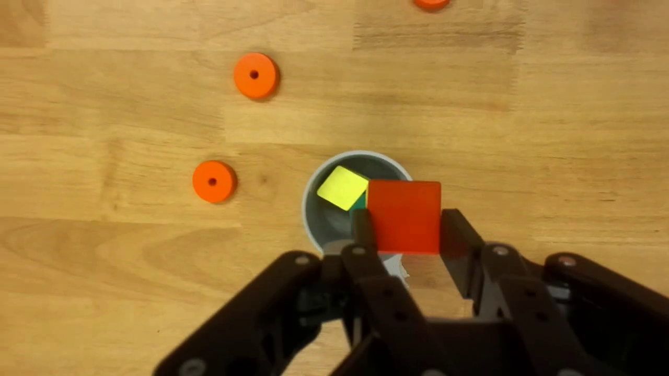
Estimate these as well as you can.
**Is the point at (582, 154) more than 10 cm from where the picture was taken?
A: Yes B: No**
A: Yes

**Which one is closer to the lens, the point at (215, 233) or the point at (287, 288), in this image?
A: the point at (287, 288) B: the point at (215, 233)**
A: the point at (287, 288)

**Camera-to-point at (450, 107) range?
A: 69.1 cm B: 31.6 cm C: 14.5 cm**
B: 31.6 cm

